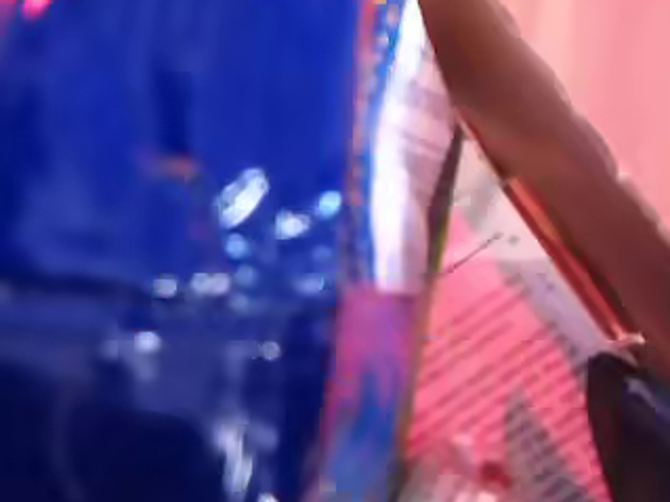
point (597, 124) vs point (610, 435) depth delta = 6.8cm.
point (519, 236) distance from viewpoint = 18.9cm.
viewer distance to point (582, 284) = 18.8cm.
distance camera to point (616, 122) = 19.7cm.
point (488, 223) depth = 18.9cm.
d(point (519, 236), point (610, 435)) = 6.6cm.
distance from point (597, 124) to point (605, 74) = 1.1cm.
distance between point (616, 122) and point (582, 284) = 3.5cm.
